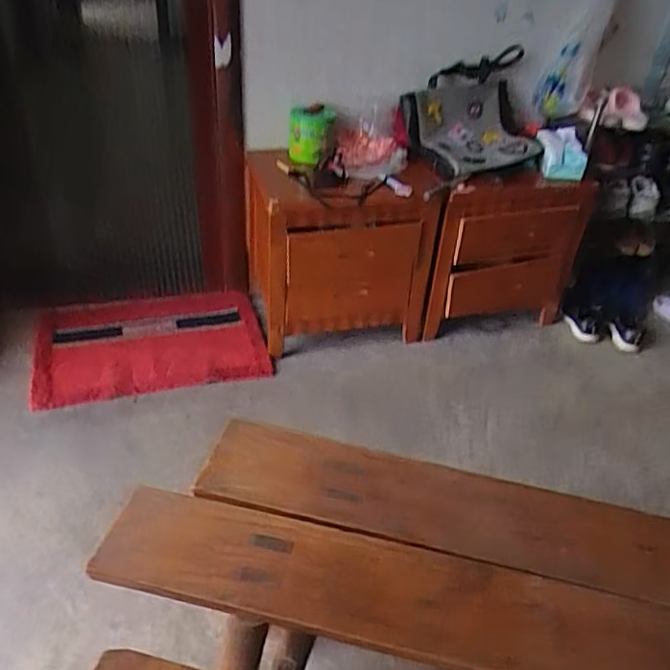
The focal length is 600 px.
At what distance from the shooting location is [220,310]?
199.0 centimetres

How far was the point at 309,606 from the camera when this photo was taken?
67.2 cm

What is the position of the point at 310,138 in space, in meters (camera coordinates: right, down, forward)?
(-0.073, -0.584, 1.783)

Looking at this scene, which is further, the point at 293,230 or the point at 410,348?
the point at 410,348

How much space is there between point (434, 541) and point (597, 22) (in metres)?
2.057

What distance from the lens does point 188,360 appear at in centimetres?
181.4

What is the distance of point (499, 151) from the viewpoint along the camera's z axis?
179.3 centimetres

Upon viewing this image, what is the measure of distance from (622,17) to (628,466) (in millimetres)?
1581

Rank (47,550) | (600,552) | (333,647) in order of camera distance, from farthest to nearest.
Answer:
(47,550) > (333,647) > (600,552)

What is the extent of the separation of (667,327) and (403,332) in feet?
3.132

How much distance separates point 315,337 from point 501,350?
0.624m

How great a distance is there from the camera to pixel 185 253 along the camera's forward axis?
2.286 m

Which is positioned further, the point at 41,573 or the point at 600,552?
the point at 41,573

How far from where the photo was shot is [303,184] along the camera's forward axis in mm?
1750

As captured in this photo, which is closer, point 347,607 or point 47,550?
point 347,607

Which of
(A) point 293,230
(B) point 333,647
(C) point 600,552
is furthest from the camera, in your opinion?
(A) point 293,230

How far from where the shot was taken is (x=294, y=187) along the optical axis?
1.771 m

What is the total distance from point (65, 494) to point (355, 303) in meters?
0.917

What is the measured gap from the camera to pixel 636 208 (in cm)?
205.8

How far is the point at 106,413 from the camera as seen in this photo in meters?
1.602

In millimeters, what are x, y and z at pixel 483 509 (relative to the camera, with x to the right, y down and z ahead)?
(199, 234, 805)

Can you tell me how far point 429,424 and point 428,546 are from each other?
0.884 m

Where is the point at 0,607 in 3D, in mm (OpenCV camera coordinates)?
(-645, 525, 1156)
